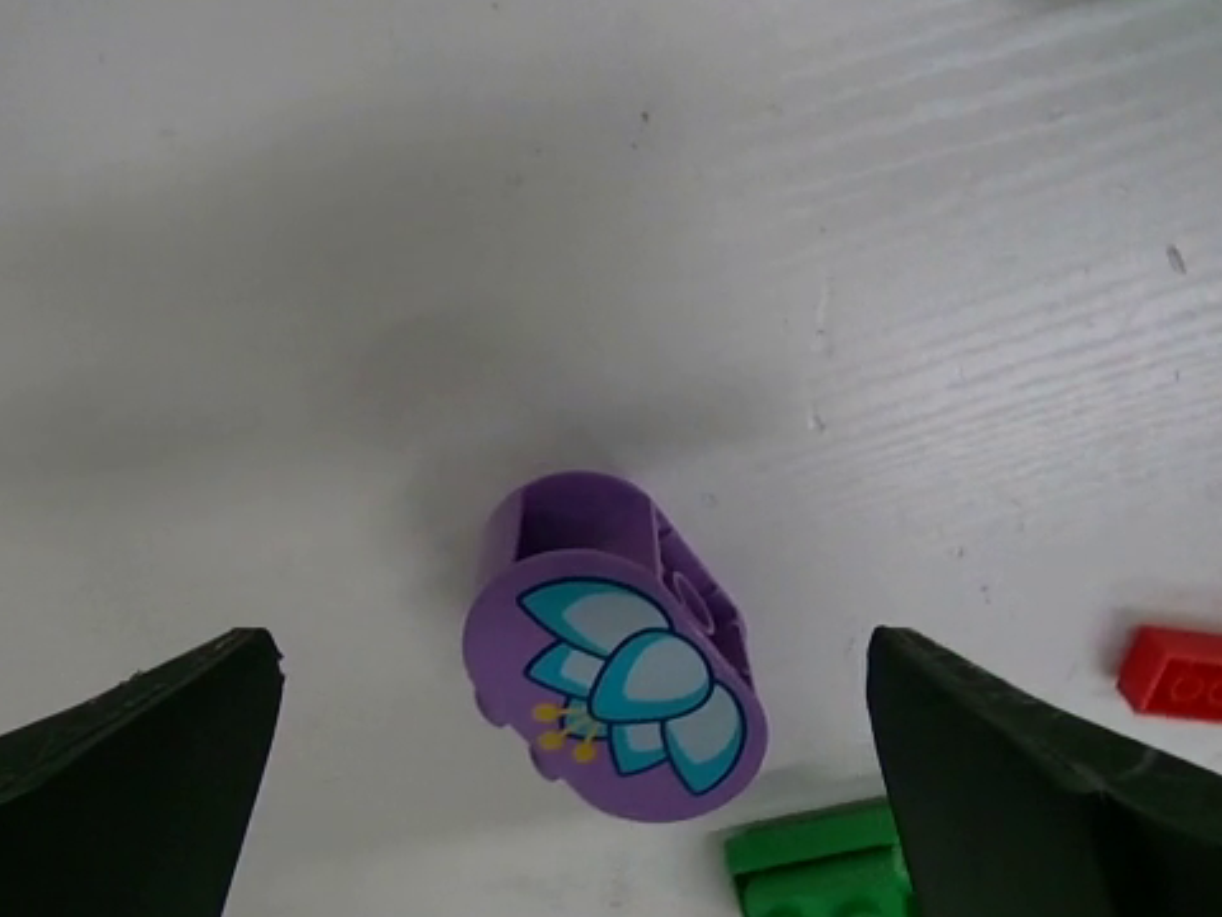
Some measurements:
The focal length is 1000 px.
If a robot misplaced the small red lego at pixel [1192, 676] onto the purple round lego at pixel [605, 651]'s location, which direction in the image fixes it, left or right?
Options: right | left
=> right
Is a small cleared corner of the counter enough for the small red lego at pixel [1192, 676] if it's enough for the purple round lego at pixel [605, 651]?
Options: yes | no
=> yes
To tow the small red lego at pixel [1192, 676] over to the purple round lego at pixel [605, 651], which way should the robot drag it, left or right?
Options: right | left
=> left
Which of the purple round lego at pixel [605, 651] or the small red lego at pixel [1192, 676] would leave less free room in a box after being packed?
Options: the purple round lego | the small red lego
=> the purple round lego
